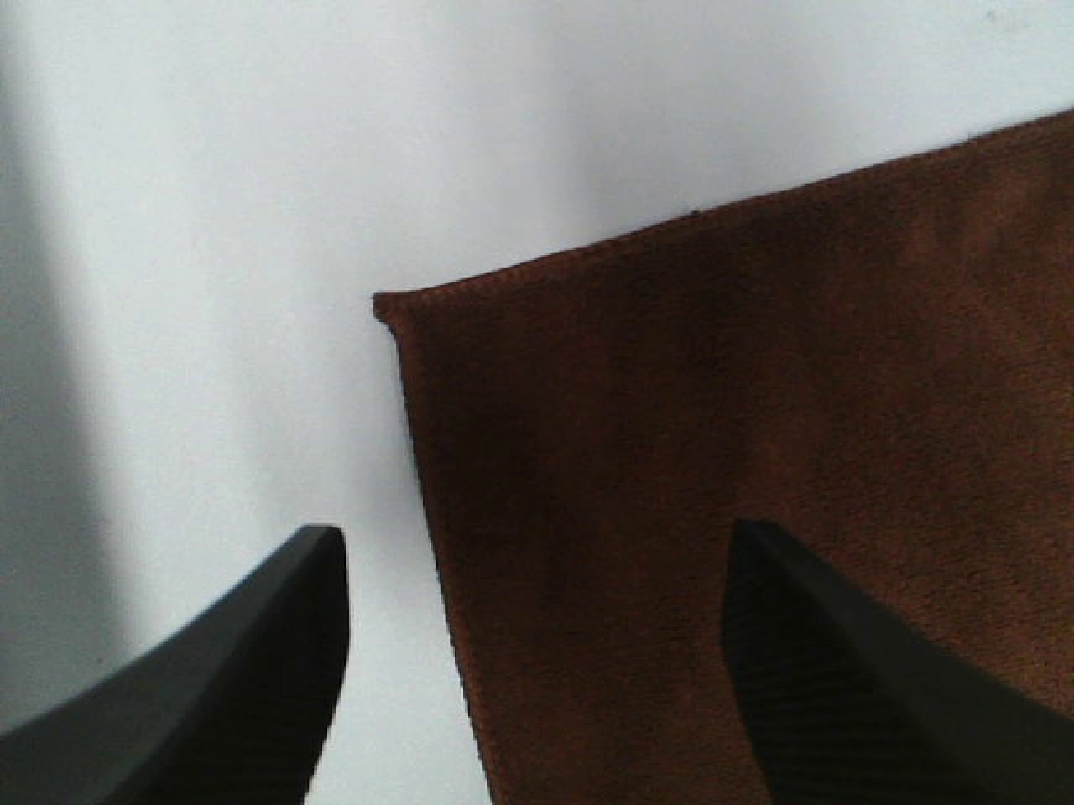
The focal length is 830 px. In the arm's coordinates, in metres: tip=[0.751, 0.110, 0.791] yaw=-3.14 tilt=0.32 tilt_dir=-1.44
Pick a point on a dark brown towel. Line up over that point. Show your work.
Dark brown towel: pixel (833, 359)
Where the gripper would land: (538, 498)
Gap right in the image ≈ 0.062 m
Gap up in the image ≈ 0.031 m
Image right, in the arm's axes = (cos(yaw), sin(yaw)) = (cos(-3.14), sin(-3.14)) = (-1.000, -0.002)
Image up, in the arm's axes = (-sin(yaw), cos(yaw)) = (0.002, -1.000)
Move = gap right × image right + gap up × image up = 0.062 × (-1.000, -0.002) + 0.031 × (0.002, -1.000) = (-0.062, -0.031) m
Target = tip + move = (0.751, 0.110) + (-0.062, -0.031) = (0.689, 0.079) m
Distance to move = √((-0.062)² + (-0.031)²) = 0.069 m
Lined up before moving (within 0.02 m)? 0.069 ≥ 0.02, so no
